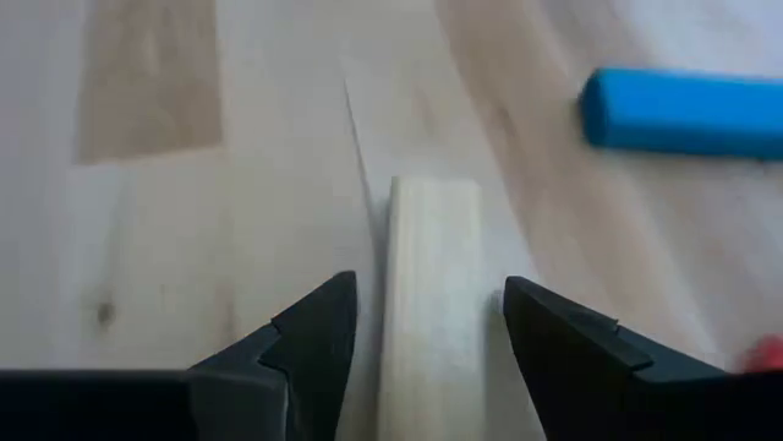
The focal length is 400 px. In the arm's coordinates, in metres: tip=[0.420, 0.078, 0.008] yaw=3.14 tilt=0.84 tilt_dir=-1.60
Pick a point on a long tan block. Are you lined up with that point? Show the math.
Long tan block: at (434, 282)
Where the gripper would land if it went straight down: (434, 291)
Offset right in the image ≈ 0.000 m
Offset up in the image ≈ 0.002 m
Image right, in the arm's axes = (cos(yaw), sin(yaw)) = (cos(3.14), sin(3.14)) = (-1.000, 0.002)
Image up, in the arm's axes = (-sin(yaw), cos(yaw)) = (-0.002, -1.000)
Move = offset right · image right + offset up · image up = 0.000 · (-1.000, 0.002) + 0.002 · (-0.002, -1.000) = (0.000, -0.002) m
Goal = tip + move = (0.420, 0.078) + (0.000, -0.002) = (0.420, 0.076) m
Distance to move = √(0.000² + (-0.002)²) = 0.002 m
Lined up (within 0.02 m)? 0.002 < 0.02, so yes
